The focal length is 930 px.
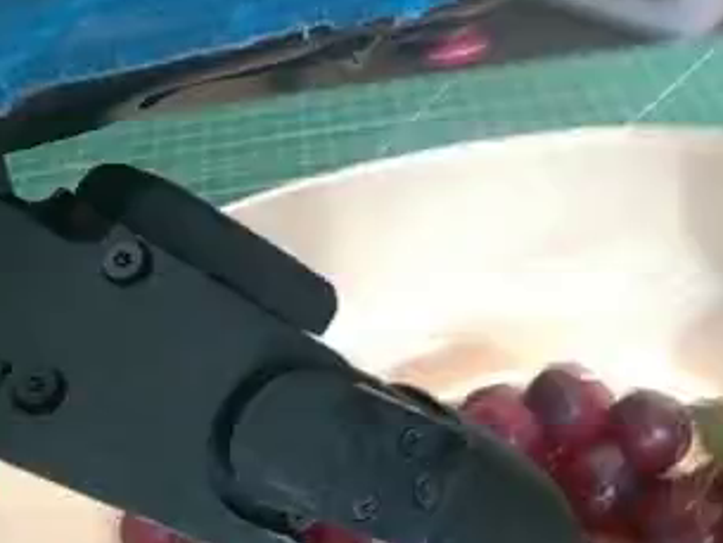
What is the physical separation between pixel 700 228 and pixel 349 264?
10.6 centimetres

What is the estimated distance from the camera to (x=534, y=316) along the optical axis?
0.939 feet

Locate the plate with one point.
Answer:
(695,259)

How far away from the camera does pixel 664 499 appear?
18.9cm

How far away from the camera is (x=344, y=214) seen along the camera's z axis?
263 millimetres

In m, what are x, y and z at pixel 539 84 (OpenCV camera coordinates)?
(0.080, -0.084, 0.408)

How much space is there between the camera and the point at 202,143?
412 mm

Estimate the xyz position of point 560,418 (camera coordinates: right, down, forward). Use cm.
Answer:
(4.4, 3.3, 20.5)

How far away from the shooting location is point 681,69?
1.305ft

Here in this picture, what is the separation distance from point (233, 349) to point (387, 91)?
34.5 cm

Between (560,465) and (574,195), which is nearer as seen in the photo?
(560,465)

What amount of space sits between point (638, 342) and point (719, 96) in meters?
0.154

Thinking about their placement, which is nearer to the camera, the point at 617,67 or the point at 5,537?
the point at 5,537

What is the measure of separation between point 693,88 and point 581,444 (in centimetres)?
23.9

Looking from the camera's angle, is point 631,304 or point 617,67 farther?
point 617,67

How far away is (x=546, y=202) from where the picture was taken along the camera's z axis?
10.84 inches

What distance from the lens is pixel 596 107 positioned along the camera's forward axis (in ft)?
1.264

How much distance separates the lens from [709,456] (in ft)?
0.643
